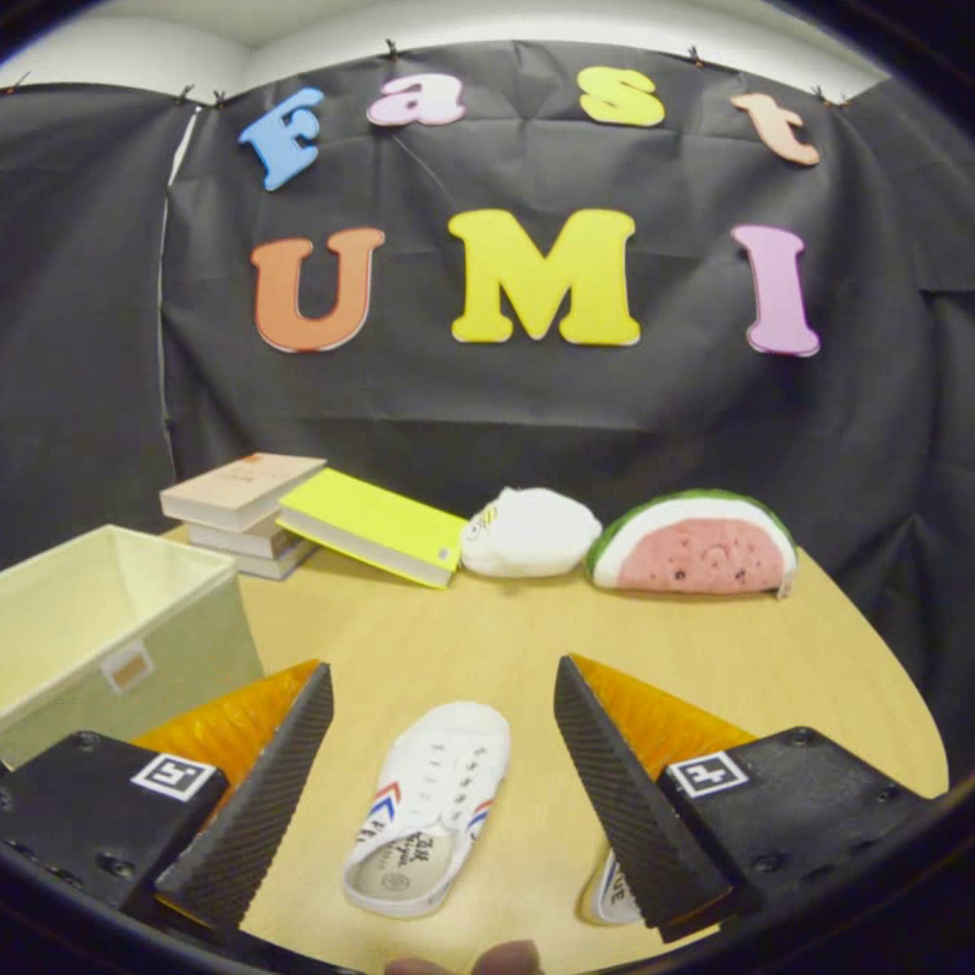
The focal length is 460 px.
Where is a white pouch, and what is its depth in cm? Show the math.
Pixel: (529, 531)
Edge pixels: (460, 531), (599, 536)
Apparent size = √((599 − 460)² + (536 − 531)²) = 139 px
Actual size ≈ 19.4 cm
Depth = focal length × actual size ÷ apparent size = 460 × 19.4 ÷ 139 = 64.2 cm
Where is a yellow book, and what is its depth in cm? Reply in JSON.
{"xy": [374, 524], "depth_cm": 62.7}
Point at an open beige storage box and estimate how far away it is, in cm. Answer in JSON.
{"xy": [93, 637], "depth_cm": 34.1}
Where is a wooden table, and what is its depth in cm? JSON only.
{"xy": [772, 665], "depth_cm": 34.9}
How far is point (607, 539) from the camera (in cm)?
58.8
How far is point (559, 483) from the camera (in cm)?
87.5
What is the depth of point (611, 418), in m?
0.819
